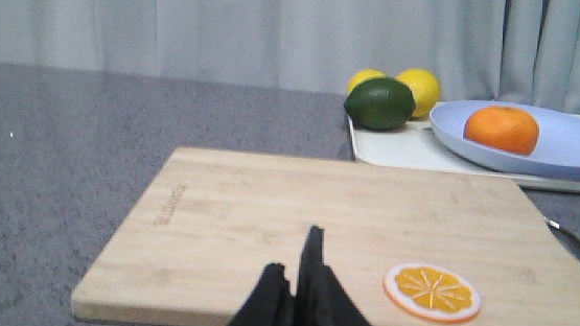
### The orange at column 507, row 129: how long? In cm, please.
7.3 centimetres

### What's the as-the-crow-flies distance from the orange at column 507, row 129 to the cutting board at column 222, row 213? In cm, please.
32.5 centimetres

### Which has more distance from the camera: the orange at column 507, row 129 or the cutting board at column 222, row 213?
The orange

